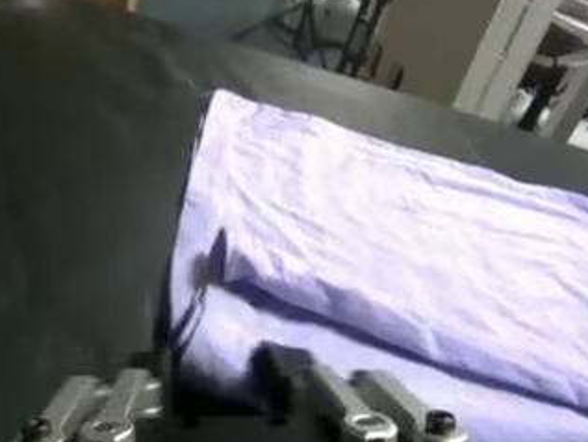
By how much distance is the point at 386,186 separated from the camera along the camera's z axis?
1.350 ft

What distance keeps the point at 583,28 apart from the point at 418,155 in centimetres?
102.9

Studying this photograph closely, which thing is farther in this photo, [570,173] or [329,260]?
[570,173]

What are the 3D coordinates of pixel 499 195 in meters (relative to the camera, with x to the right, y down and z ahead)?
(0.143, -0.018, 0.460)

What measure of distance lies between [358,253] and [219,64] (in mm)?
254

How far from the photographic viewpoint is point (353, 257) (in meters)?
0.325

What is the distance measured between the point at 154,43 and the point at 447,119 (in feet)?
0.885

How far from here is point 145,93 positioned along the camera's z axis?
41.9 centimetres

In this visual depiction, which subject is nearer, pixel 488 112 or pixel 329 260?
pixel 329 260

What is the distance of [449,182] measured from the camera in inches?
17.70

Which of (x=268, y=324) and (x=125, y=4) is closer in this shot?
(x=268, y=324)

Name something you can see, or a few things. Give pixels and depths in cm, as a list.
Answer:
- shirt (492, 281): 35.7 cm

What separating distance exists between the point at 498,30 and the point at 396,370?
1.122 metres

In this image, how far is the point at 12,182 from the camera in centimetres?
28.6

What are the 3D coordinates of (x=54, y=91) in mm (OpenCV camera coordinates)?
(-156, -84, 378)

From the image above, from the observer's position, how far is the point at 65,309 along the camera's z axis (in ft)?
0.759

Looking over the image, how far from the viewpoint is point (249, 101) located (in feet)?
1.537

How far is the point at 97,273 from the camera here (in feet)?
0.833
